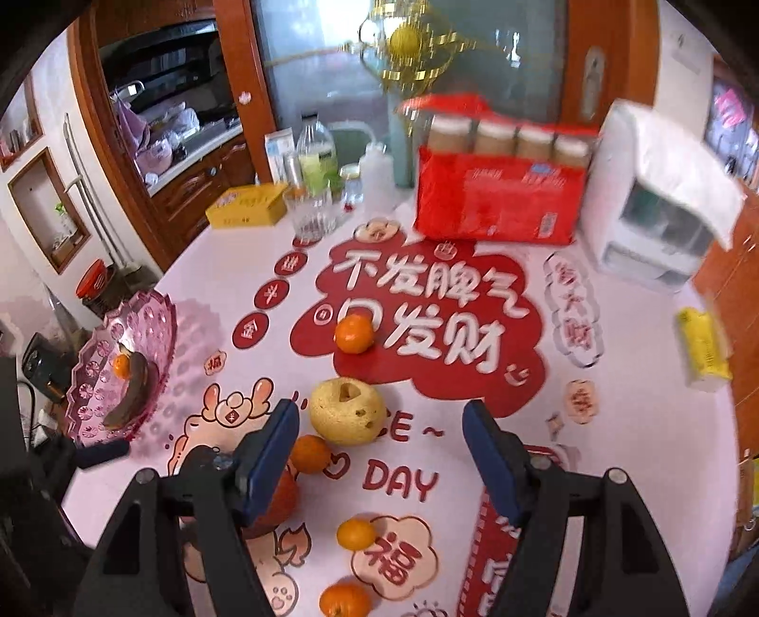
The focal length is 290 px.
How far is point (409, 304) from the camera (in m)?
0.38
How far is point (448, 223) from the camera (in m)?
0.42
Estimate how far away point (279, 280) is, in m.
0.42
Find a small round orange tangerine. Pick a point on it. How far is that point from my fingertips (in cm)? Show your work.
Where the fingertips would meet: at (382, 406), depth ≈ 12.9 cm
Small round orange tangerine: at (354, 332), depth ≈ 31.6 cm
Ahead = object depth − fingertip depth = 31.6 − 12.9 = 18.7 cm
Right of the fingertips ≈ -2.9 cm
Down from the fingertips ≈ -3.0 cm
Total distance = √(ahead² + right² + down²) = √(18.7² + (-2.9)² + (-3.0)²) = 19.2 cm
